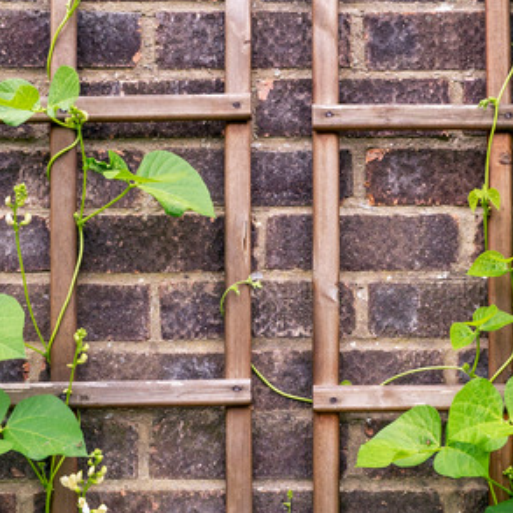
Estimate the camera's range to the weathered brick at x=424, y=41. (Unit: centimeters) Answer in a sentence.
Relative to the camera, the weathered brick at x=424, y=41 sits at a depth of 117.9cm.
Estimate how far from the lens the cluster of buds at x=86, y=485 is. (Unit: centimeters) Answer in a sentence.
Along the camera's viewing axis, the cluster of buds at x=86, y=485 is 110.5cm out.
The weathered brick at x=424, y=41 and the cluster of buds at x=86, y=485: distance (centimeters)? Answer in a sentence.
The estimated distance from the cluster of buds at x=86, y=485 to the weathered brick at x=424, y=41 is 61.5cm.
